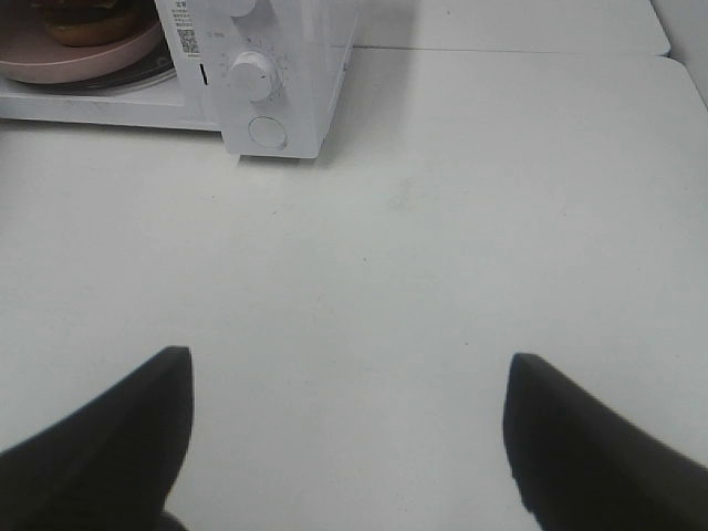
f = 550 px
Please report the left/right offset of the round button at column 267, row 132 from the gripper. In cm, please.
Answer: left: 7.3
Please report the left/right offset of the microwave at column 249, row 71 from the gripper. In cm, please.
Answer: left: 7.8
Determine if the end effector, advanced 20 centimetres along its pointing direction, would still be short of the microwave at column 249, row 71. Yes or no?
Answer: Yes.
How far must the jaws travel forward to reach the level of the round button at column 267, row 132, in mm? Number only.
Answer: 417
